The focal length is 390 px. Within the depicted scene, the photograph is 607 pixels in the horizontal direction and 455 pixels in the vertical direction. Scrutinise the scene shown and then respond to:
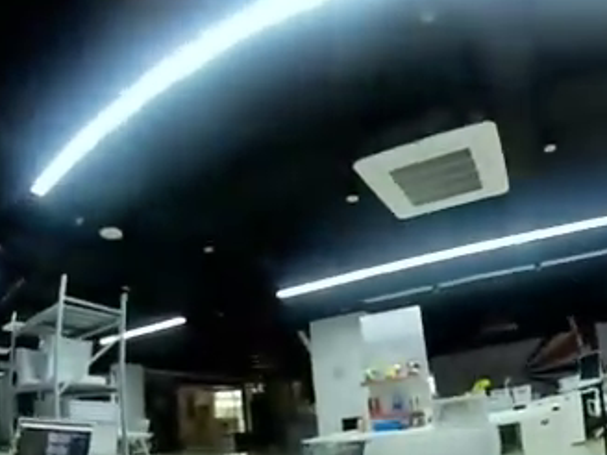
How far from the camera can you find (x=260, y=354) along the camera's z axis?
5773 millimetres

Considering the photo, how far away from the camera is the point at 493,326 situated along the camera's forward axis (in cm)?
472.0

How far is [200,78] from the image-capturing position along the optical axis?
201.3 centimetres

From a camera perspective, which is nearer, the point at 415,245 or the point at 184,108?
the point at 184,108

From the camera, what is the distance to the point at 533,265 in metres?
4.48

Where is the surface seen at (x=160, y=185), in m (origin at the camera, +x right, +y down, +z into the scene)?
(-1.092, -0.348, 2.837)

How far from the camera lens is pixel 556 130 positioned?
87.92 inches

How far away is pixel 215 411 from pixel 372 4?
17.582 ft

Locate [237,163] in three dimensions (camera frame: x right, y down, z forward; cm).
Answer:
(-46.3, -45.3, 269.4)

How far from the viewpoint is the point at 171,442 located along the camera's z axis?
4878mm

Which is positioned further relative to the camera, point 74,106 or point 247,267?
point 247,267

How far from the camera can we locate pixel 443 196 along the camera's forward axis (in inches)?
111.61

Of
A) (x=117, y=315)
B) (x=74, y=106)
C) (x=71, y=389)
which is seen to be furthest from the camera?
(x=117, y=315)

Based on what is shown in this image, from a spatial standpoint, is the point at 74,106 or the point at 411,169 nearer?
the point at 74,106

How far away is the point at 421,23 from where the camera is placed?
1.70m

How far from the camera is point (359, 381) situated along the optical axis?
531.2cm

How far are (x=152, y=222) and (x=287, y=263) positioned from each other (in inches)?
59.73

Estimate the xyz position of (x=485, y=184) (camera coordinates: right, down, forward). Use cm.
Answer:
(131.9, -36.3, 266.0)

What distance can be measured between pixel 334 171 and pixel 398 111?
70.3 cm

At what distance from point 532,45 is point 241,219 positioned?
253.2cm

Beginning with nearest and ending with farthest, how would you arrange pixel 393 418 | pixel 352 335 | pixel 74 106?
pixel 74 106, pixel 393 418, pixel 352 335

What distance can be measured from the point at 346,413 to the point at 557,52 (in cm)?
520.8

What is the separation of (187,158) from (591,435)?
545.9cm
